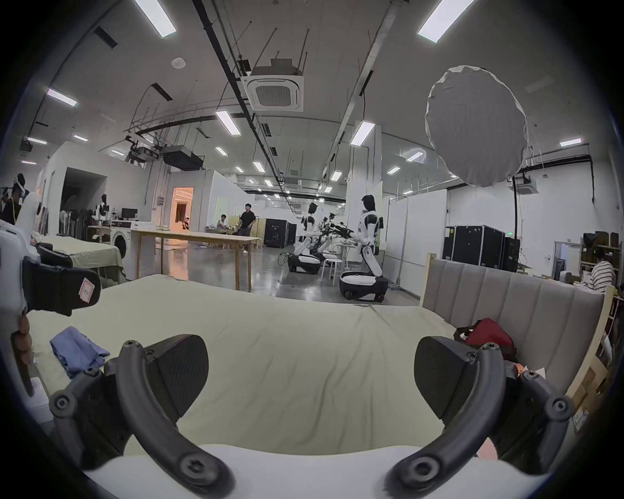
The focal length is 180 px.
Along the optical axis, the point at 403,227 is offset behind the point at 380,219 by 81 centimeters.
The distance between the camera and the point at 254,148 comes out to 657 centimeters.
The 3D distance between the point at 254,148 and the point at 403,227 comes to 641 centimeters.
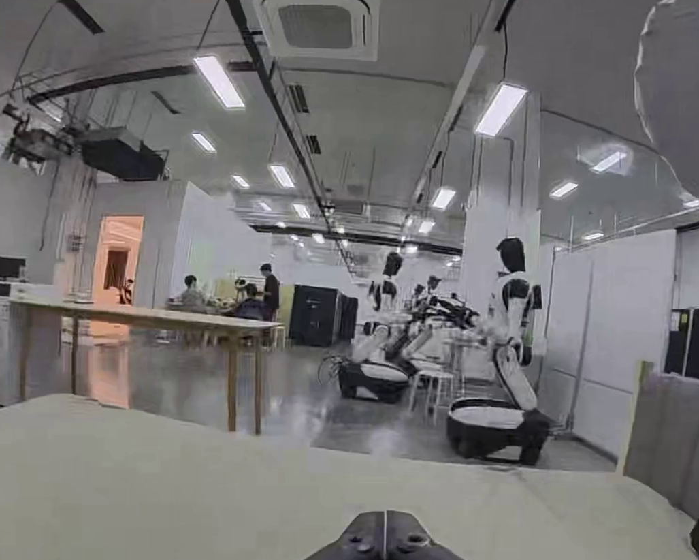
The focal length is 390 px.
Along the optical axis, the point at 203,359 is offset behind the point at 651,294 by 314 centimeters.
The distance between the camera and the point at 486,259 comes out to 579 centimeters.
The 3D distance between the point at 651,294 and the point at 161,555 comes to 305 centimeters.
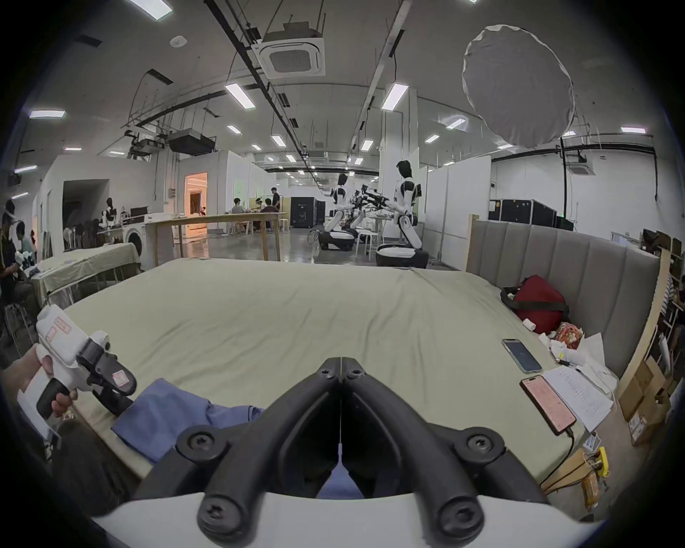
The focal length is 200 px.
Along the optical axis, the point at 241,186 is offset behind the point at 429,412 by 616 centimeters.
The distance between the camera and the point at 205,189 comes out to 587 centimeters.
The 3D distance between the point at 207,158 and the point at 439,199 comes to 732 centimeters.
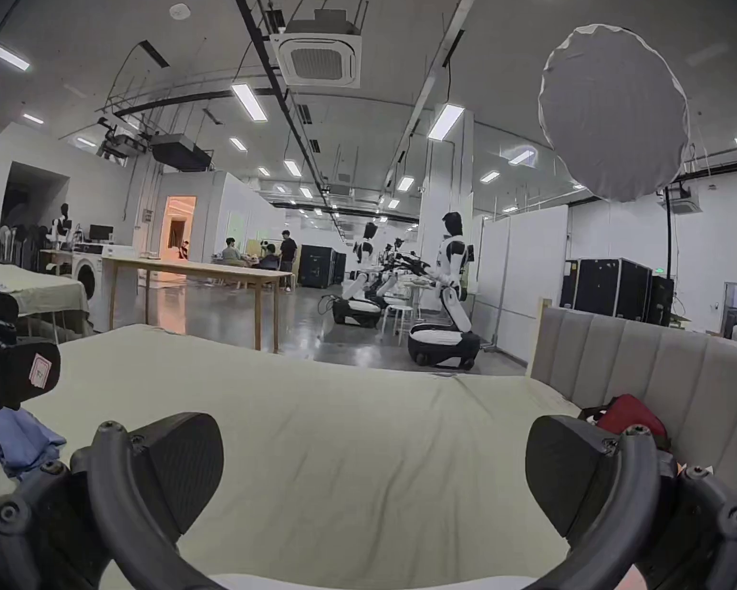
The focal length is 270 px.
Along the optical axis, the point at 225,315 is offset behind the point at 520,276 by 75 centimeters.
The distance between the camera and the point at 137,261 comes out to 171 centimeters.
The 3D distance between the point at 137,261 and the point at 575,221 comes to 960 centimeters.
